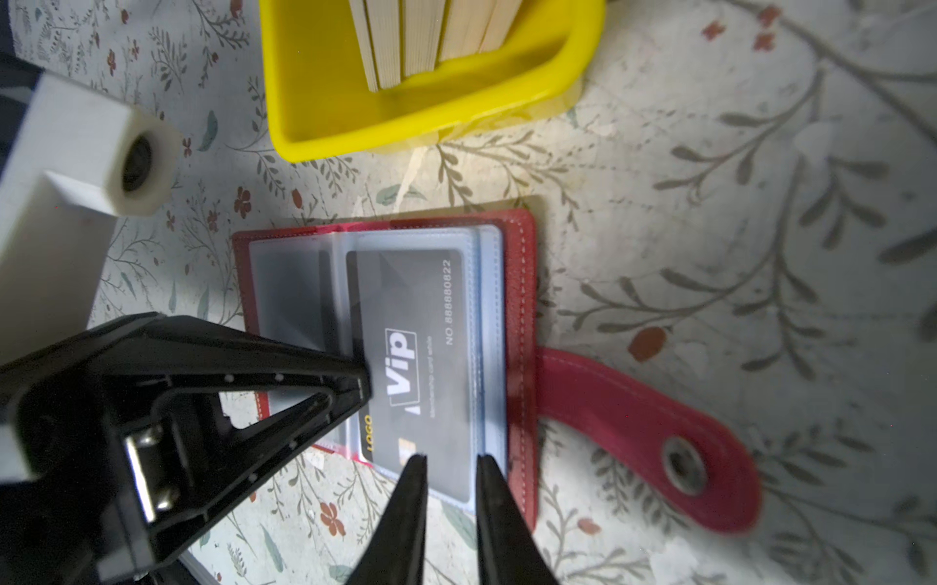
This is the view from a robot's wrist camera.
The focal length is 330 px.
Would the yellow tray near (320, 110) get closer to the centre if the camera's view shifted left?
Yes

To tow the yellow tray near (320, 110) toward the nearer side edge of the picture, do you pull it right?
No

